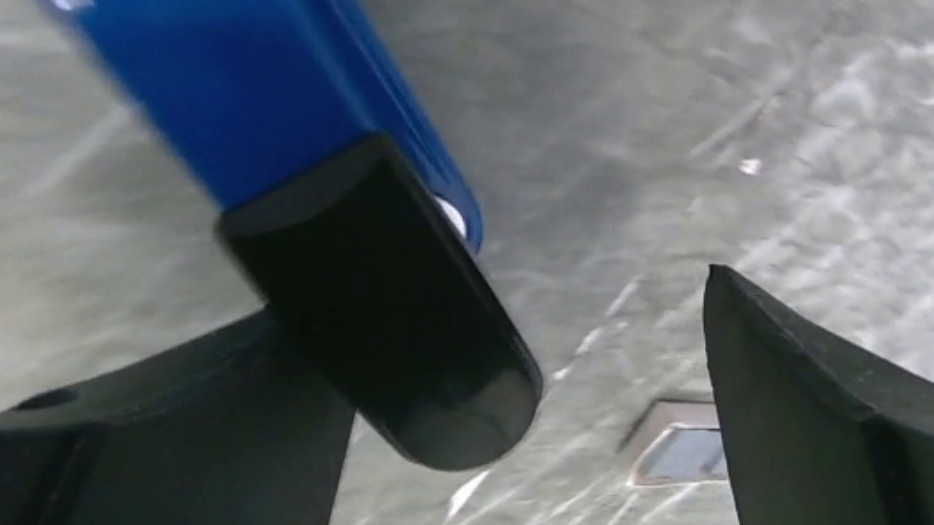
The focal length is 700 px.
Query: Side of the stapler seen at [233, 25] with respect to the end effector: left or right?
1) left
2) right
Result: 1
